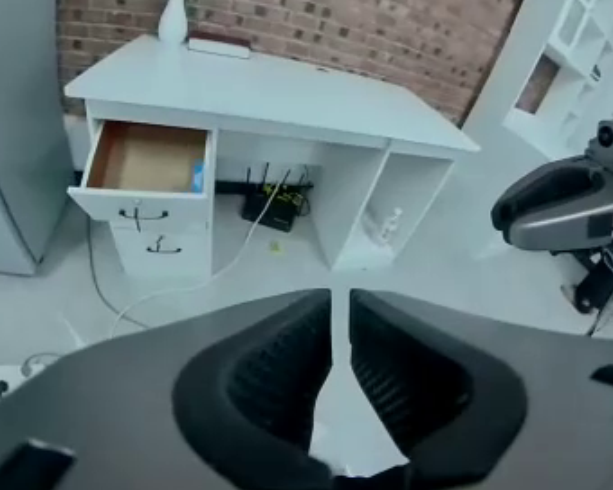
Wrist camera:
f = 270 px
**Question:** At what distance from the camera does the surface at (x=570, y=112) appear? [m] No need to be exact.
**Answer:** about 1.30 m

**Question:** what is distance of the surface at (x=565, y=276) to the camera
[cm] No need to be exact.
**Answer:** about 162 cm

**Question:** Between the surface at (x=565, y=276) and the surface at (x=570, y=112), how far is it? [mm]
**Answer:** about 1281 mm

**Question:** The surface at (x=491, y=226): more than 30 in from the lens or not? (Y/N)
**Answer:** Y

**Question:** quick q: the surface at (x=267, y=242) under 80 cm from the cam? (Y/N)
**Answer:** N

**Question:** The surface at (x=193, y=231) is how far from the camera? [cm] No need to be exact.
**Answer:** about 94 cm

